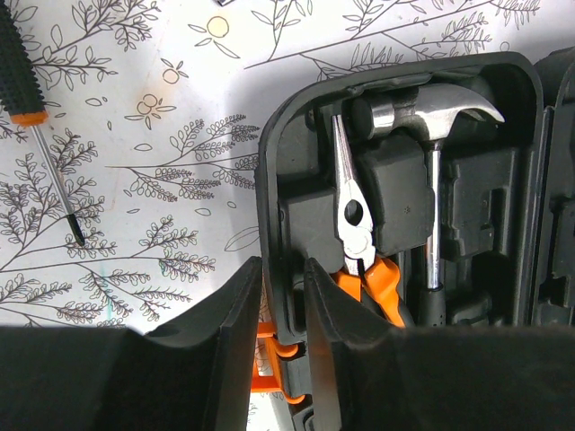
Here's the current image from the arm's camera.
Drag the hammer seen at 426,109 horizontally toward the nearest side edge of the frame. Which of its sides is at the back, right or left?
left
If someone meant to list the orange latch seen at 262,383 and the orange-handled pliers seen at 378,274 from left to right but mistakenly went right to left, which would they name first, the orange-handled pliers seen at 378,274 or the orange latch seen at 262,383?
the orange-handled pliers
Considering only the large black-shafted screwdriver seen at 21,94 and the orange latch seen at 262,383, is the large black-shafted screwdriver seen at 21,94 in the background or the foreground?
the foreground
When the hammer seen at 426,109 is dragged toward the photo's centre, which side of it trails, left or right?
right
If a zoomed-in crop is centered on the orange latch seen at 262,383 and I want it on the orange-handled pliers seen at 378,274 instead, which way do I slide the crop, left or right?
right
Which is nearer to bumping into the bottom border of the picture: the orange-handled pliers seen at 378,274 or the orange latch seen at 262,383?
the orange latch
